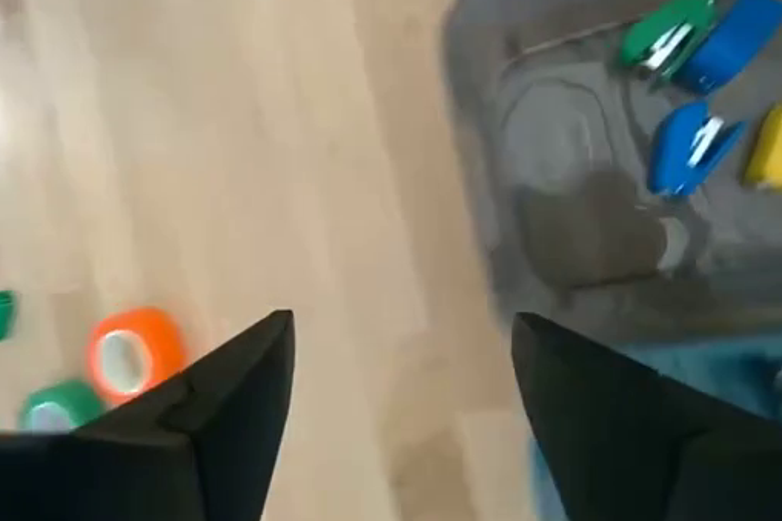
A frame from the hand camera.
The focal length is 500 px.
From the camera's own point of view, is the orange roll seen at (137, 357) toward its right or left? left
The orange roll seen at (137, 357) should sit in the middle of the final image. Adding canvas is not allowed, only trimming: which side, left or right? right
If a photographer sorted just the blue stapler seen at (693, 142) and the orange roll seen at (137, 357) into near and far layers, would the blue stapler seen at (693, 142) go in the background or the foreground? the foreground
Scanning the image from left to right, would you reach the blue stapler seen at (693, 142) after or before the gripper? after
